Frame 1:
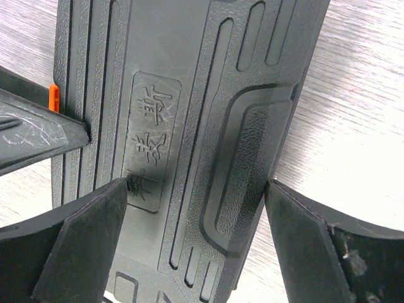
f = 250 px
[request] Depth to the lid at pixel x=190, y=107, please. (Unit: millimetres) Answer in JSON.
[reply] {"estimate_mm": 125}
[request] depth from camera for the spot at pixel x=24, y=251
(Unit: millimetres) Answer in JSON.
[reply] {"estimate_mm": 62}
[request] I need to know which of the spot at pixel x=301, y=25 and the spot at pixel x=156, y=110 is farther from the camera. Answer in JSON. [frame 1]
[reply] {"estimate": "spot at pixel x=156, y=110"}
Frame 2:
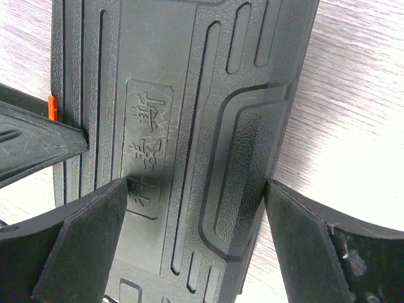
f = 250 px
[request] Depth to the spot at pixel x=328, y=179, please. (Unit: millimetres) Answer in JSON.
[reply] {"estimate_mm": 172}
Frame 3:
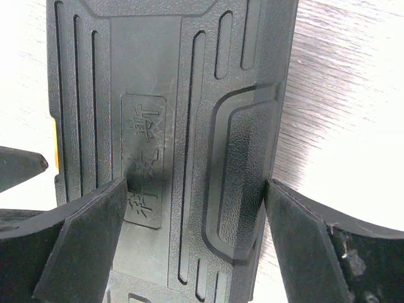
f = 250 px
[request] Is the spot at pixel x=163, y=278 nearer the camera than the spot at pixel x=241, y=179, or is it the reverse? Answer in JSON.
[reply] {"estimate": "spot at pixel x=241, y=179"}
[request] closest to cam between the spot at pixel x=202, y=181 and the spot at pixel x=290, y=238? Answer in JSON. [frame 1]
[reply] {"estimate": "spot at pixel x=290, y=238"}
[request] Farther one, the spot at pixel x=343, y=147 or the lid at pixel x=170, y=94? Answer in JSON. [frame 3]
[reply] {"estimate": "spot at pixel x=343, y=147"}
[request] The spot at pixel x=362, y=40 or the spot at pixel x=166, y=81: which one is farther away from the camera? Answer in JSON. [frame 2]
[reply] {"estimate": "spot at pixel x=362, y=40"}
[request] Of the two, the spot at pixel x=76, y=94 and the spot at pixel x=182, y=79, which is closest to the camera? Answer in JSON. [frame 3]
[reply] {"estimate": "spot at pixel x=182, y=79"}
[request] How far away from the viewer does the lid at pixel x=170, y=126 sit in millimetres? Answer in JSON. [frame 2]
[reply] {"estimate_mm": 127}
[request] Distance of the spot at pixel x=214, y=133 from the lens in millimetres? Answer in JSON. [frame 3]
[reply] {"estimate_mm": 122}
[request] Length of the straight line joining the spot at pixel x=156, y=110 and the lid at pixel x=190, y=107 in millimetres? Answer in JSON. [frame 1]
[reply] {"estimate_mm": 18}
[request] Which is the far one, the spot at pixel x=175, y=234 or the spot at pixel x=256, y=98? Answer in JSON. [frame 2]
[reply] {"estimate": "spot at pixel x=175, y=234"}
